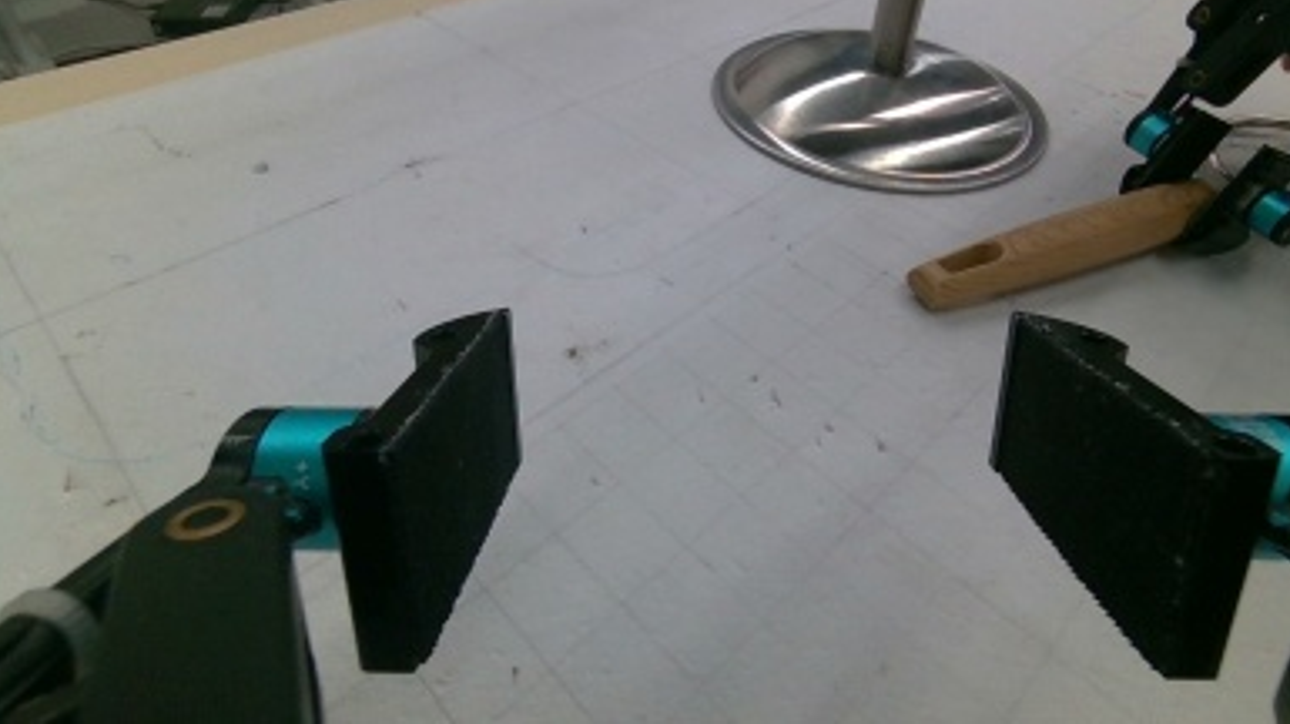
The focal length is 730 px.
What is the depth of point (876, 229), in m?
0.264
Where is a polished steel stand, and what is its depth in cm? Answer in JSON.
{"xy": [876, 112], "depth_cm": 31.2}
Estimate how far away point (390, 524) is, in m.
0.069
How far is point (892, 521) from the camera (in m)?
0.178
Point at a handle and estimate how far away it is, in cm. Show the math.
Location: (1127, 226)
Edge pixels: (1055, 215), (1072, 273)
Span in pixels = √((1072 - 1055)² + (273 - 215)²) = 60 px
Actual span ≈ 2.0 cm
Distance = focal length · actual span / span in pixels = 730 · 2.0 / 60 = 24.3 cm
